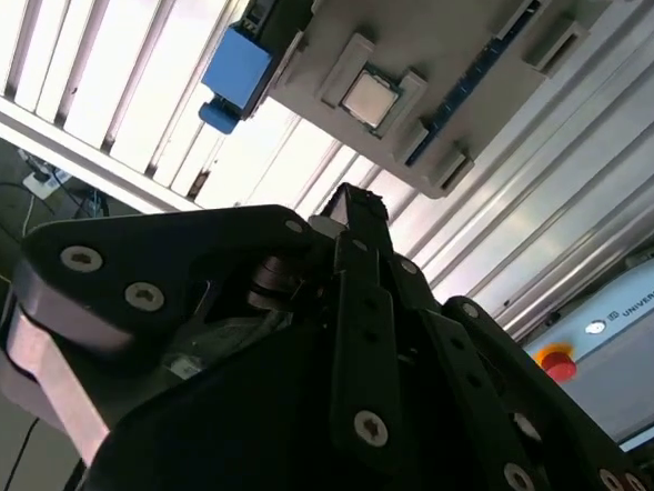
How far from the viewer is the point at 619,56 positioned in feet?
1.05

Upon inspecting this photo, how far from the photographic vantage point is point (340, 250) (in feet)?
0.38

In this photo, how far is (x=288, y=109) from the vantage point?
34.2cm

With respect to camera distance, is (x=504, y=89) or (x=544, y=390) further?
(x=504, y=89)

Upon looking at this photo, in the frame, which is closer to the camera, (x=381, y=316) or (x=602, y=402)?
(x=381, y=316)

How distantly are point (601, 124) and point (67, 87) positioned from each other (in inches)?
16.87

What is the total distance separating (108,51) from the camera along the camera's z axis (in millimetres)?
331

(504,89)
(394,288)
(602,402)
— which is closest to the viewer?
(394,288)

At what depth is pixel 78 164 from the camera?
0.38 m

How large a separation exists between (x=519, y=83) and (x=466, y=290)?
202mm

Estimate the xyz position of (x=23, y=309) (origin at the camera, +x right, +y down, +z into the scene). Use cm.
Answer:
(-5.0, 1.0, 7.2)

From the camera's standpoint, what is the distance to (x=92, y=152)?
0.37 metres

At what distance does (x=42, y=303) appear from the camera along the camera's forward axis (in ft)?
0.23

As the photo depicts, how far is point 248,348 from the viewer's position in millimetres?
79

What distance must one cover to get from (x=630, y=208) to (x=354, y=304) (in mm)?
399

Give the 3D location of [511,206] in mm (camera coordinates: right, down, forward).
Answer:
(164, -35, 389)

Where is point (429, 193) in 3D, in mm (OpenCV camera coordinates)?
(88, -44, 377)

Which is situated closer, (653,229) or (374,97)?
(374,97)

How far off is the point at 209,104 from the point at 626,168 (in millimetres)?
351

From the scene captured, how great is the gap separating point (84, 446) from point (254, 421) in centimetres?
2.7

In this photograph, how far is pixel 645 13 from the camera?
0.999 feet

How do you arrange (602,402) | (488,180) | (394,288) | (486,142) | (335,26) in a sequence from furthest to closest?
(602,402)
(488,180)
(486,142)
(335,26)
(394,288)

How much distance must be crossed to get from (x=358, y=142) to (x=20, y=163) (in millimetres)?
1314
